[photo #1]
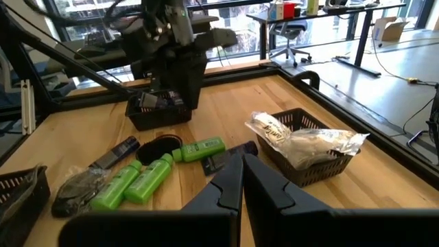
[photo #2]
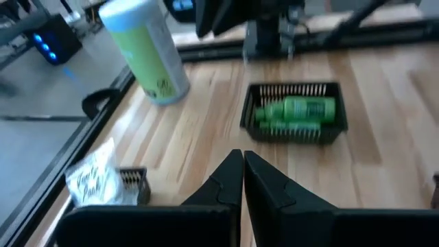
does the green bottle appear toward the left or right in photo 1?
left
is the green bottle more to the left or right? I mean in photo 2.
right
